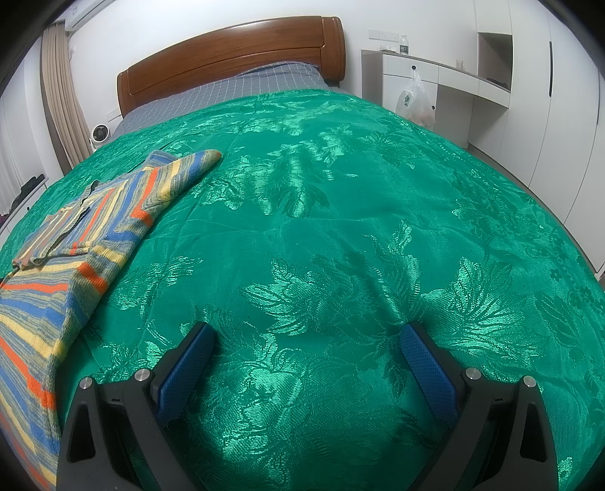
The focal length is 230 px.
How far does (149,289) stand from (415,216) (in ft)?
0.565

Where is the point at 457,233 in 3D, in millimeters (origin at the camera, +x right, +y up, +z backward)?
(96, 17, -125)

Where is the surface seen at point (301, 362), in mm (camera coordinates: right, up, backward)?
(-1, -40, -86)

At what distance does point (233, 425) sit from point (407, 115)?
1621 mm

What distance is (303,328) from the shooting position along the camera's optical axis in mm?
96

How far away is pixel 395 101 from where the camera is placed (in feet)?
3.817

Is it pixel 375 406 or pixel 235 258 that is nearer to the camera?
pixel 375 406

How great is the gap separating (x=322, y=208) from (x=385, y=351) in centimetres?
9.9

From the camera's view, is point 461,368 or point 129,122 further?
point 129,122

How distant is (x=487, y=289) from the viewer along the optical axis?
96 millimetres

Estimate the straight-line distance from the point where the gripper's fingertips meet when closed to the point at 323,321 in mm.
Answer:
34

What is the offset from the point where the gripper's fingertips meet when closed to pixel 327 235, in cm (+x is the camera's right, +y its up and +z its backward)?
(1.1, 5.1, -0.4)

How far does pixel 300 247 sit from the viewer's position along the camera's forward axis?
12.9 centimetres

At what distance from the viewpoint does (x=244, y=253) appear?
0.130 metres

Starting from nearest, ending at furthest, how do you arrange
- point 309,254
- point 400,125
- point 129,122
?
point 309,254 → point 400,125 → point 129,122

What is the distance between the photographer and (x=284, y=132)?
0.284m

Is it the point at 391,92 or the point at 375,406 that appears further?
the point at 391,92

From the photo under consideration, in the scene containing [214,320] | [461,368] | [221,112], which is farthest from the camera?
[221,112]

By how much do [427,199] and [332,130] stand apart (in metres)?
0.171

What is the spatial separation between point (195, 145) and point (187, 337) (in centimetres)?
33.3

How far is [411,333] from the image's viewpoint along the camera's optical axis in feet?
0.272

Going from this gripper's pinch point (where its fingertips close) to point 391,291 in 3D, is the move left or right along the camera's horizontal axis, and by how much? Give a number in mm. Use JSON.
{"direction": "right", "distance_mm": 39}

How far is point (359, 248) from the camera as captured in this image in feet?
0.405

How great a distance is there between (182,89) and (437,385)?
1.972m

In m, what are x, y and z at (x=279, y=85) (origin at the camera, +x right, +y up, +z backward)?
(-0.143, 0.958, -1.019)

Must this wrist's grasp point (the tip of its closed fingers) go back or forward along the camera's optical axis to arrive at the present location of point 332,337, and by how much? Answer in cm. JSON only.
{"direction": "back", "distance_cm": 3.7}

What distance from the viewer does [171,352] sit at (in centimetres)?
7.3
